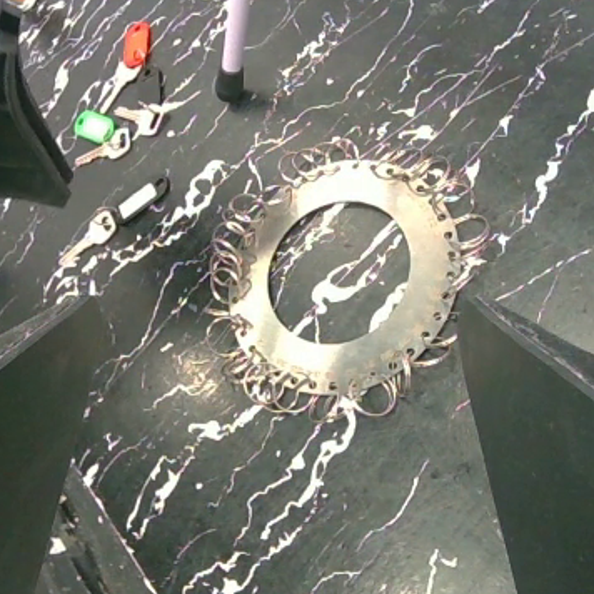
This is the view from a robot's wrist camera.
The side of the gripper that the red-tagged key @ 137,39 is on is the left.
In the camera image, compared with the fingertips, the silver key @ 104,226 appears higher.
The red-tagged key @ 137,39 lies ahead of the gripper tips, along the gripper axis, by 390 mm.
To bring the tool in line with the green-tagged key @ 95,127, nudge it left.
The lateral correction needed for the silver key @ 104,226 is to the left.
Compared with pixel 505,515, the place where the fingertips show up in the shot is higher.
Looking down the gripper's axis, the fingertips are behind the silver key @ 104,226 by 224 mm.
